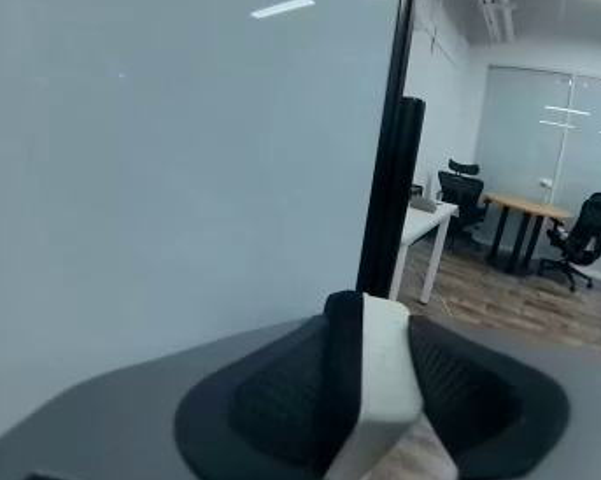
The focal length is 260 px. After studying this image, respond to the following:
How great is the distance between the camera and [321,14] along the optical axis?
0.090 metres

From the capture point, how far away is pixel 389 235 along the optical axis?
19.8cm

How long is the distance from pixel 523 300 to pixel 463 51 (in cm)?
299.3

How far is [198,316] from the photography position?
0.107 meters

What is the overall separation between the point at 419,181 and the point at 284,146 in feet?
8.919

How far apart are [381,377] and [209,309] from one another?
7.1cm

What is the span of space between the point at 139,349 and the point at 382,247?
0.545 feet

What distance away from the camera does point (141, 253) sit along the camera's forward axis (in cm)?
8.2

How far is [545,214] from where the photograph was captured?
1.944 metres

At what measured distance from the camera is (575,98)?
1.783 metres

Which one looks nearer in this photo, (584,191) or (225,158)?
(225,158)

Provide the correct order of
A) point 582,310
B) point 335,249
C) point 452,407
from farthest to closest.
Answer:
point 582,310, point 335,249, point 452,407

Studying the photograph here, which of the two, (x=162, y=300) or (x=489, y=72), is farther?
(x=489, y=72)

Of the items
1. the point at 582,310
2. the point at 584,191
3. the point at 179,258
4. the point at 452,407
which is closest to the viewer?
the point at 452,407

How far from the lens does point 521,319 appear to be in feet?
5.370

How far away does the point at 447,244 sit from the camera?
300.2cm

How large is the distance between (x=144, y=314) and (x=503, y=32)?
160.21 inches

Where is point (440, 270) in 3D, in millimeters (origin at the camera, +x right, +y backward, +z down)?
(1351, -2382, 343)

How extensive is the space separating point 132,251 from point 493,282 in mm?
2834

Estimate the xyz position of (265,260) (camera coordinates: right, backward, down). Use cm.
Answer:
(-1.6, -12.3, 0.9)

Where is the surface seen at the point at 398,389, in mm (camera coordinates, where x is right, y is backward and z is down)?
(34, -91, 57)

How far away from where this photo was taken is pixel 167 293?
0.094 m

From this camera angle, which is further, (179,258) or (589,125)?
(589,125)
